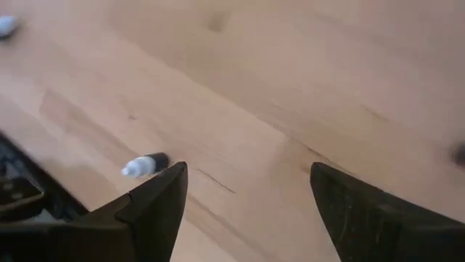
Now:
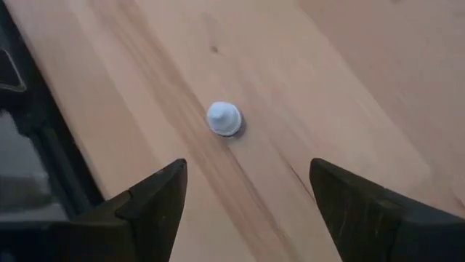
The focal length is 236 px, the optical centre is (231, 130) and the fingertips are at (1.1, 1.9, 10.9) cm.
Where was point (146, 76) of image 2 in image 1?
[104, 152]
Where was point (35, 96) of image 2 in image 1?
[53, 194]
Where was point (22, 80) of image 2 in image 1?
[41, 188]
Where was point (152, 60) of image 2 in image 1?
[102, 140]
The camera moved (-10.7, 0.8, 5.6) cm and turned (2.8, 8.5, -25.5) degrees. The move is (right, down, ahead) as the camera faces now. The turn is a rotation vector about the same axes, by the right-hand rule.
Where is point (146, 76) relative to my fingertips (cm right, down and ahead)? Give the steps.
Match in image 1: (104, 152)
Lens distortion: small
With the camera's turn undone = (104, 152) rotated by (-2.8, -8.5, 25.5) degrees = (56, 95)
Parallax in x = 56 - 146 = -90 px
Pixels from centre = 56 - 231 = -175 px
Depth = (focal length · move right - pixels from centre · move ahead) / parallax = (236 · (-10.7) - (-175) · 5.6) / (-90) = (-2525.2 - (-980)) / (-90) = -1545.2 / (-90) = 17.2 cm
Right of the camera = (x - centre x) · depth / focal length = (146 - 231) · 17.2 / 236 = -6.2 cm
Down from the camera = (y - centre y) · depth / focal length = (76 - 130) · 17.2 / 236 = -3.9 cm
Offset = (right, down, depth) - fingertips = (-6.2, -3.9, 17.2) - (1.1, 1.9, 10.9) = (-7.3, -5.8, 6.3) cm
Between the fingers? no
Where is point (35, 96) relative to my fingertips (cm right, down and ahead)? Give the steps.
Match in image 1: (53, 194)
Lens distortion: small
With the camera's turn undone = (53, 194) rotated by (-2.8, -8.5, 25.5) degrees = (-25, 112)
Parallax in x = -25 - 35 = -60 px
Pixels from centre = -25 - 231 = -256 px
Depth = (focal length · move right - pixels from centre · move ahead) / parallax = (236 · (-10.7) - (-256) · 5.6) / (-60) = (-2525.2 - (-1433.6)) / (-60) = -1091.6 / (-60) = 18.2 cm
Right of the camera ≈ -15.3 cm
Down from the camera ≈ -2.7 cm
Offset = (right, down, depth) - fingertips = (-15.3, -2.7, 18.2) - (1.1, 1.9, 10.9) = (-16.4, -4.6, 7.3) cm
Between the fingers? no
